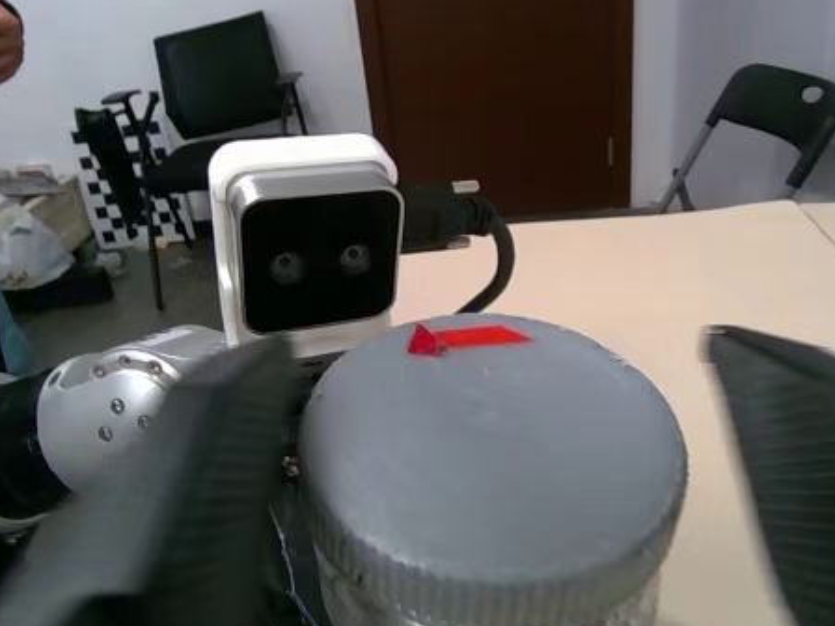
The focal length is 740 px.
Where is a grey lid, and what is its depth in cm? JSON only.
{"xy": [494, 489], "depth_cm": 7.9}
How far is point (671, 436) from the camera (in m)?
0.083
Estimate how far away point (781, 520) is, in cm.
8.5
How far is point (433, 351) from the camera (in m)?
0.097
